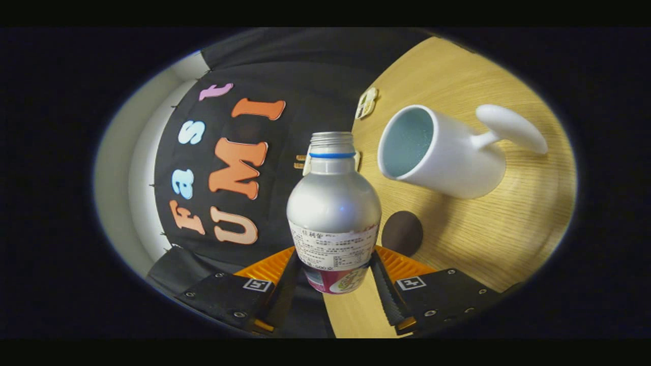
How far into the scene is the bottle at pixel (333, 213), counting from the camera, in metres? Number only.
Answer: 0.090
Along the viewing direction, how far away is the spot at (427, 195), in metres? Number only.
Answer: 0.171
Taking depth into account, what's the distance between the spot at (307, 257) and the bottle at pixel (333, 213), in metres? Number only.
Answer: 0.048
